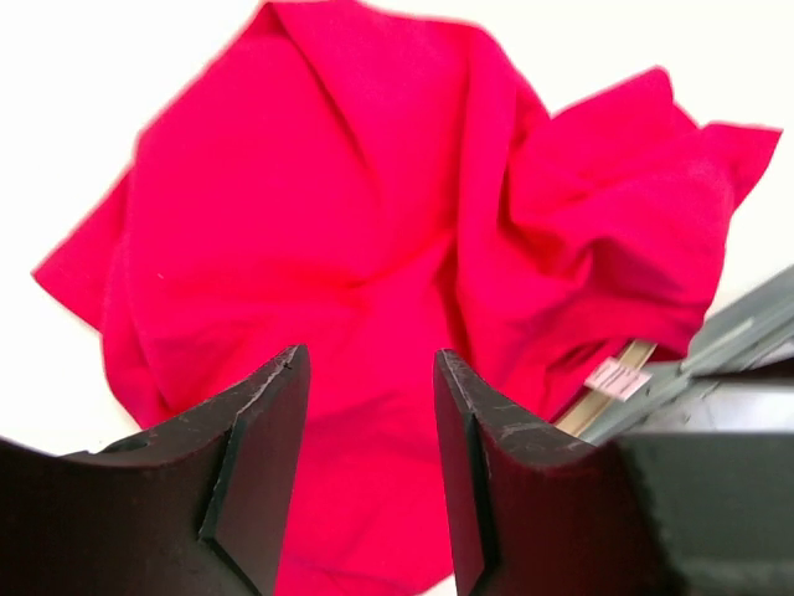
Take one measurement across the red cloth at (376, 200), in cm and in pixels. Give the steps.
Real size ≈ 30.9 cm
Edges: (231, 45), (565, 402)
Size in pixels = √((565 − 231)² + (402 − 45)²) = 489 px
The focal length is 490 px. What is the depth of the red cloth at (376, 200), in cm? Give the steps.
Distance from the camera = focal length × real size ÷ size in pixels = 490 × 30.9 ÷ 489 = 31.0 cm
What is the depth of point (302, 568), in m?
0.287
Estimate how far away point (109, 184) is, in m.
0.304
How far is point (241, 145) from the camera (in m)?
0.282
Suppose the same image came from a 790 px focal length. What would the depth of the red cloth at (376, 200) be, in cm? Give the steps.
Distance from the camera = focal length × real size ÷ size in pixels = 790 × 30.9 ÷ 489 = 49.9 cm
